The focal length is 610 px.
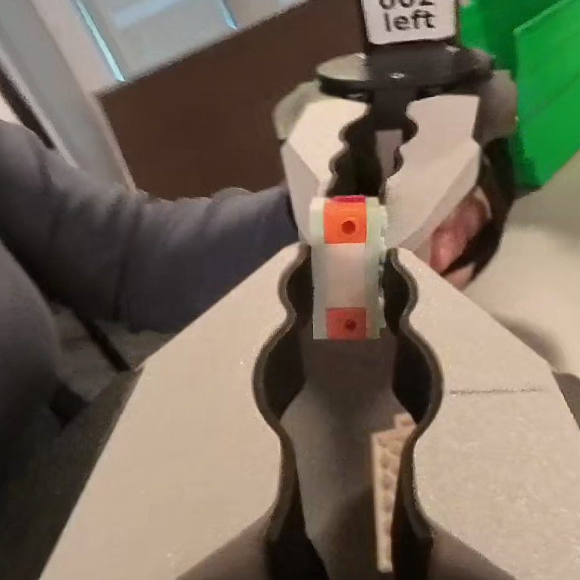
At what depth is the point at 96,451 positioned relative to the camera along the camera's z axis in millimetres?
84

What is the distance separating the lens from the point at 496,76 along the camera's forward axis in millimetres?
235

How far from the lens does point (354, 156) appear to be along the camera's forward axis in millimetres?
218

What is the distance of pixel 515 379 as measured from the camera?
90 mm
